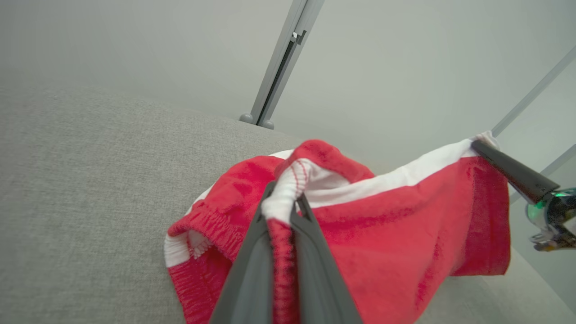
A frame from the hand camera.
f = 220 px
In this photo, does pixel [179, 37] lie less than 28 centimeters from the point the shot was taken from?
No.
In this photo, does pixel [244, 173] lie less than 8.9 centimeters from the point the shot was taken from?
No.
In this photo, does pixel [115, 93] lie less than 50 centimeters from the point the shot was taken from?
Yes.
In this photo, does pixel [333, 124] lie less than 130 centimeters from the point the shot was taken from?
Yes.
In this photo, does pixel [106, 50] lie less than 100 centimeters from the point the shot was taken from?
Yes.
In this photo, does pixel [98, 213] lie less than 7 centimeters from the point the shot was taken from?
No.
